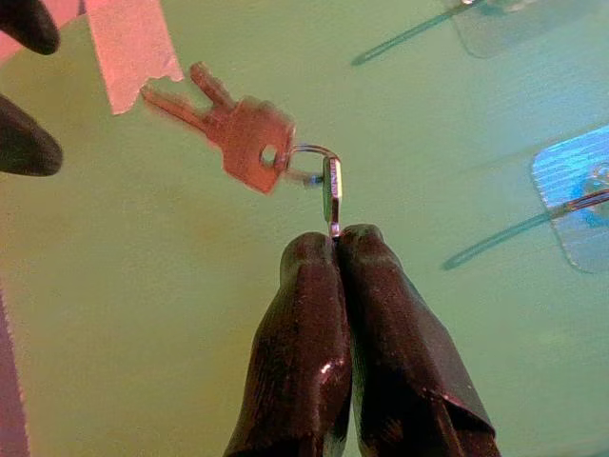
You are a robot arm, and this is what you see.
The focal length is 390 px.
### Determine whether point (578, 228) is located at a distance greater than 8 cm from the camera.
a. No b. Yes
b.

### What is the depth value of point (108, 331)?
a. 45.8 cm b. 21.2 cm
b.

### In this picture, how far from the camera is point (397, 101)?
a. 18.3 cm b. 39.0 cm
a.

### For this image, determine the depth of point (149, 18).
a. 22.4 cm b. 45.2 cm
a.

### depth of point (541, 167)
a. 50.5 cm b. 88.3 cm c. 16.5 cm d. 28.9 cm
c.

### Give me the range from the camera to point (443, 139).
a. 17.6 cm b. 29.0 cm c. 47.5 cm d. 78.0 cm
a.

